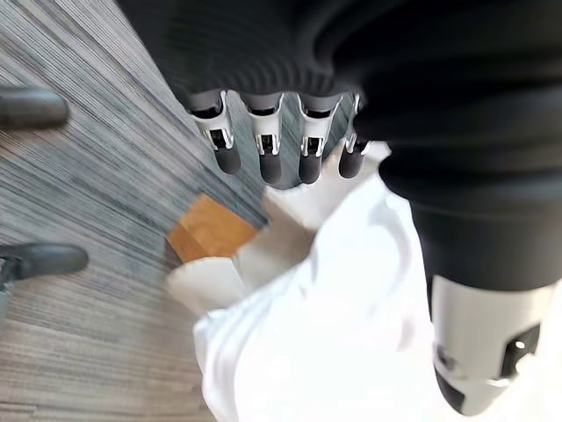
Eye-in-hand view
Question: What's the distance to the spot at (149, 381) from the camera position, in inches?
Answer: Roughly 26.3 inches from the viewpoint.

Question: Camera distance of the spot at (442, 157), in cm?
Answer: 6.3 centimeters or so.

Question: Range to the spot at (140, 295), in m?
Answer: Roughly 0.588 meters from the viewpoint.

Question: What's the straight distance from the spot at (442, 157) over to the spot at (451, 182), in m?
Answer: Straight line: 0.006 meters.

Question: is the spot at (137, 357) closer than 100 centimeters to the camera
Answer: Yes.

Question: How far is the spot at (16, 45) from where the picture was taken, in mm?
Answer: 380 millimeters from the camera.

